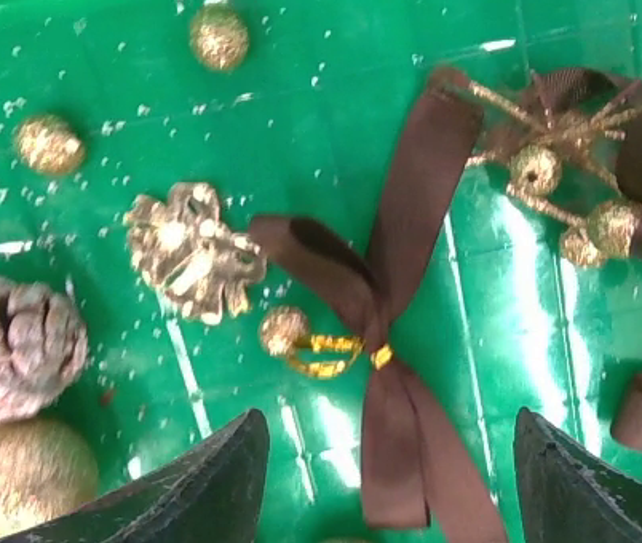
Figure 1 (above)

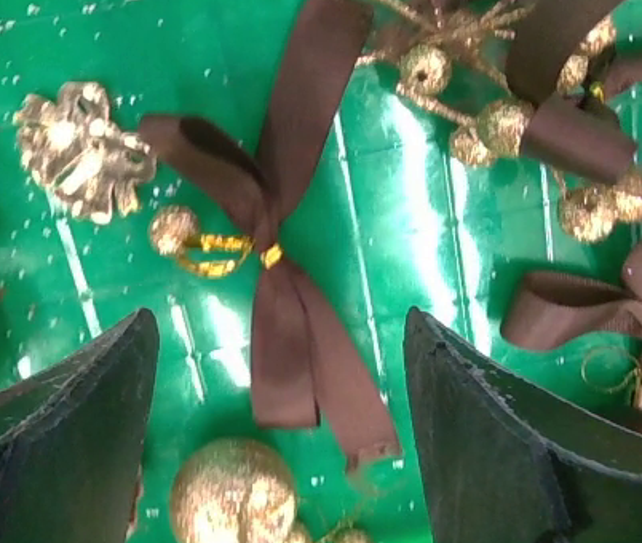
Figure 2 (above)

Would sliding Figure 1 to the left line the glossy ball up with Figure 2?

yes

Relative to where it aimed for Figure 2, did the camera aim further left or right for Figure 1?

left

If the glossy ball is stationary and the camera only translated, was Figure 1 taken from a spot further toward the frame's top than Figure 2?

yes

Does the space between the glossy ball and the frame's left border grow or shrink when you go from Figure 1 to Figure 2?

shrink

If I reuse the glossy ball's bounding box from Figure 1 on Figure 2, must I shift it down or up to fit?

up

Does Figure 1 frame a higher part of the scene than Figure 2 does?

yes

